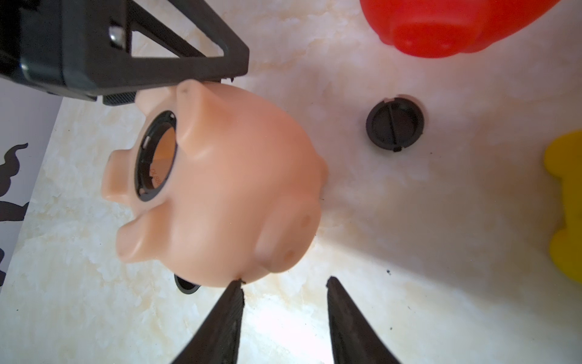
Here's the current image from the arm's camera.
Operator: quick q: point (126, 144) under 61 centimeters from the cam?
Robot: yes
Operator: Estimate the true distance between point (473, 210) and point (388, 259). Answer in a sentence.
Robot: They're about 5.8 centimeters apart.
Operator: Please tell me the depth of point (519, 257) as seen from the camera. Tell me briefly.
Robot: Roughly 11.5 centimeters.
